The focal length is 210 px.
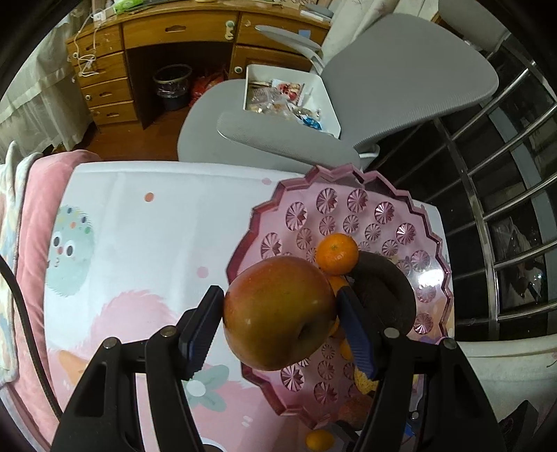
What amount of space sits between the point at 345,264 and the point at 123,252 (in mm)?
240

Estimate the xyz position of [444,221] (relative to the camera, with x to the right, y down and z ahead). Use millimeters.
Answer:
(440, -37, 438)

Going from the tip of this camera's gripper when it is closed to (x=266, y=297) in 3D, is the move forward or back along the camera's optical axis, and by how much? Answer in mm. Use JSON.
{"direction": "back", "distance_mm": 42}

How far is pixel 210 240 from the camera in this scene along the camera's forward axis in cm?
22.5

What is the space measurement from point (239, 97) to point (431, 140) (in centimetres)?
60.3

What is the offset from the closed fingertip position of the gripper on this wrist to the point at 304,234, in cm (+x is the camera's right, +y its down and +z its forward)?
(2.9, -3.6, 9.4)

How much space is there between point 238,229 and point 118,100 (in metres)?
1.111

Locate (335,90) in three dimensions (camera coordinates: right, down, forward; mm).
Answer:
(166, -414, 494)

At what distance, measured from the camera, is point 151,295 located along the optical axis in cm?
19.0

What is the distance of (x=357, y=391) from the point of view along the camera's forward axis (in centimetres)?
16.8

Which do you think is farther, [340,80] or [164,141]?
[164,141]

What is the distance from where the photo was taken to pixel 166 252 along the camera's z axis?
8.18 inches

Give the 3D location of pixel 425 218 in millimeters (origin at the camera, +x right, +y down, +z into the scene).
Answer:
(190, -22, 226)

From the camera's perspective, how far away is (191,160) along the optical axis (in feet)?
1.552

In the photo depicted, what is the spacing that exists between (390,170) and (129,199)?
2.463 feet

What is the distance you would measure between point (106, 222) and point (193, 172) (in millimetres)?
127

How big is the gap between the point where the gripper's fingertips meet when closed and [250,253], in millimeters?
50

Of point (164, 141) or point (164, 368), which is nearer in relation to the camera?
point (164, 368)

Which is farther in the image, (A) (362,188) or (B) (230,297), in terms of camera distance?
(A) (362,188)

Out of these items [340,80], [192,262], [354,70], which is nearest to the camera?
[192,262]

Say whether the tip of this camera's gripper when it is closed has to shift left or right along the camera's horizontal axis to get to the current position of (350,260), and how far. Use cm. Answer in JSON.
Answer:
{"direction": "right", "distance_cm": 7.3}

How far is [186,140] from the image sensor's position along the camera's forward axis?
0.488 metres

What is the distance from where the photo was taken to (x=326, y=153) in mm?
283

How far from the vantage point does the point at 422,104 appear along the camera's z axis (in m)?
0.258

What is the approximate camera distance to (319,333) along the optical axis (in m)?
0.100

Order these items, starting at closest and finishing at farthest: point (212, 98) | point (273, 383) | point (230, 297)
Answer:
point (230, 297) → point (273, 383) → point (212, 98)

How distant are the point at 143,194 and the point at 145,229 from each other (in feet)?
0.152
